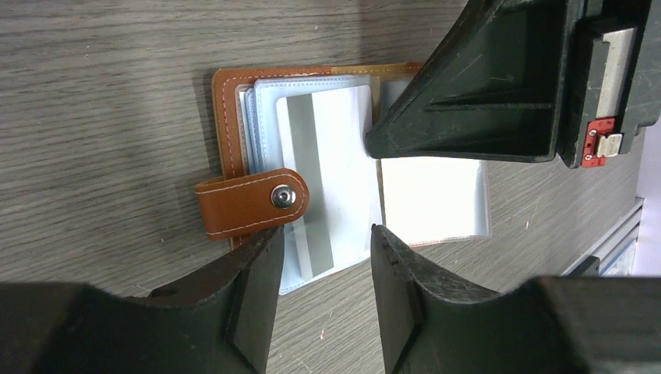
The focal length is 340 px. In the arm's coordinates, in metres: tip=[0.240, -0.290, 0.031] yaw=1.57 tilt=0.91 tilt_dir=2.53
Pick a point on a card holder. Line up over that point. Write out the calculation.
Card holder: pixel (226, 117)
Spot straight below the gripper: (309, 223)
Error right in the picture ≈ -0.037 m
Error up in the picture ≈ 0.048 m
Picture right, in the arm's axes = (cos(yaw), sin(yaw)) = (cos(1.57), sin(1.57)) = (0.001, 1.000)
Picture up, in the arm's axes = (-sin(yaw), cos(yaw)) = (-1.000, 0.001)
Move = error right × picture right + error up × picture up = -0.037 × (0.001, 1.000) + 0.048 × (-1.000, 0.001) = (-0.048, -0.037) m
New position = tip + move = (0.240, -0.290) + (-0.048, -0.037) = (0.192, -0.327) m
Distance to move = √((-0.048)² + (-0.037)²) = 0.061 m
Already lined up (within 0.02 m)? 0.061 ≥ 0.02, so no
